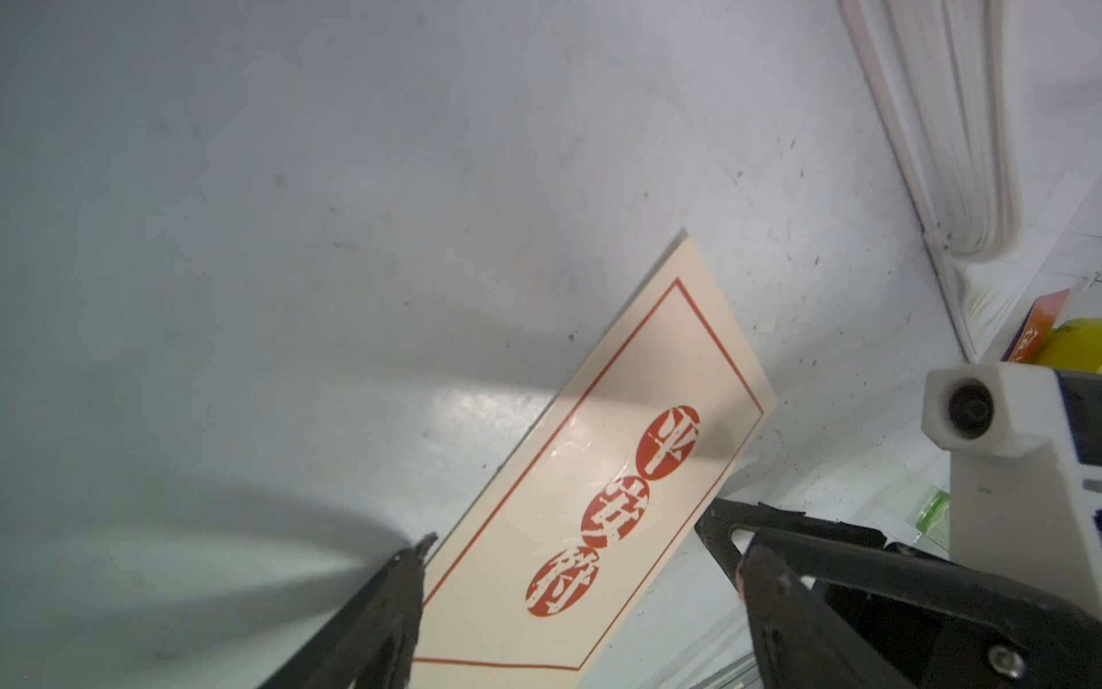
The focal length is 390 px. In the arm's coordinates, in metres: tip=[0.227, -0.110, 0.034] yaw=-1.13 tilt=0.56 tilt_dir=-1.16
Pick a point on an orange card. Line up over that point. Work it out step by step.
Orange card: pixel (545, 565)
Where the gripper would land: (529, 504)
Offset right in the image ≈ 0.004 m
Offset up in the image ≈ -0.029 m
Image right, in the arm's axes = (cos(yaw), sin(yaw)) = (cos(-1.13), sin(-1.13)) = (0.427, -0.904)
Image up, in the arm's axes = (-sin(yaw), cos(yaw)) = (0.904, 0.427)
Move = offset right * image right + offset up * image up = 0.004 * (0.427, -0.904) + (-0.029) * (0.904, 0.427) = (-0.025, -0.016) m
New position = tip + move = (0.227, -0.110) + (-0.025, -0.016) = (0.202, -0.126) m
Distance to move = sqrt((-0.025)^2 + (-0.016)^2) = 0.030 m
Lined up before the move (within 0.02 m)? 0.030 >= 0.02, so no
